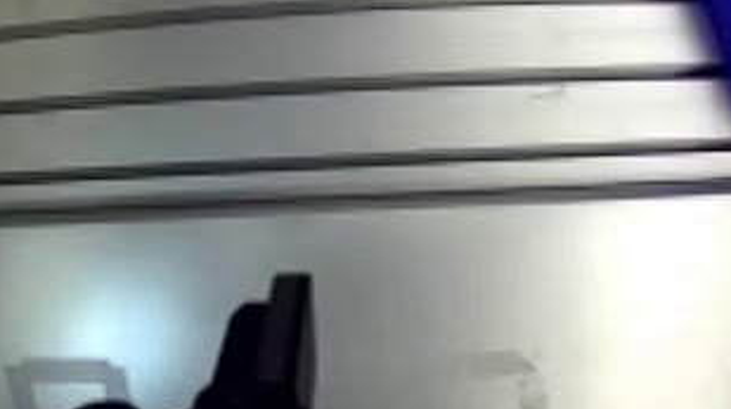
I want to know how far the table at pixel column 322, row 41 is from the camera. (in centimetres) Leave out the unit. 55.7
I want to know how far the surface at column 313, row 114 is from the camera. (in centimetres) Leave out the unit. 57.3
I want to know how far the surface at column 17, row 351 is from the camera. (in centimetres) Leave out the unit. 62.5
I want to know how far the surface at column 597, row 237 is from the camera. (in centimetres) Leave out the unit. 58.3
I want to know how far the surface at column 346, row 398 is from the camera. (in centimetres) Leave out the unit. 63.6
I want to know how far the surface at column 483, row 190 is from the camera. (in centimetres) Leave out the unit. 58.7
